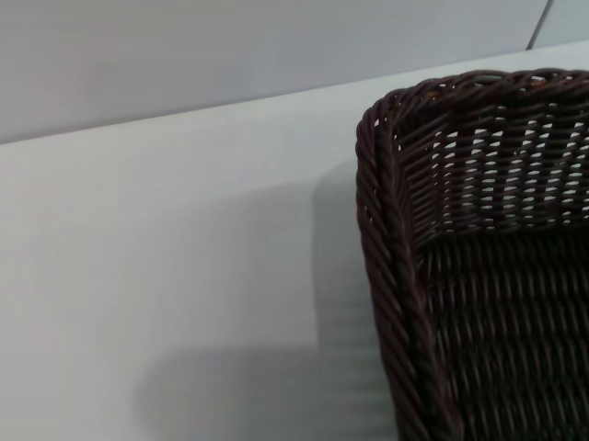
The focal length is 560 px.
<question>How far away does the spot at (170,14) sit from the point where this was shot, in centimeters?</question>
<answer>36.4</answer>
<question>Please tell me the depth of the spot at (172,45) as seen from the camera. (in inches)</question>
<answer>15.2</answer>
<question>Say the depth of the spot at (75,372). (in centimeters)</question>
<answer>33.1</answer>
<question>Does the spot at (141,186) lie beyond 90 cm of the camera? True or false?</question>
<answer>False</answer>
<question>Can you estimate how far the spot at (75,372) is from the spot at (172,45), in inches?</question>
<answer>8.7</answer>
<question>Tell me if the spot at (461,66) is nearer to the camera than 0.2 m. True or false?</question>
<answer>False</answer>
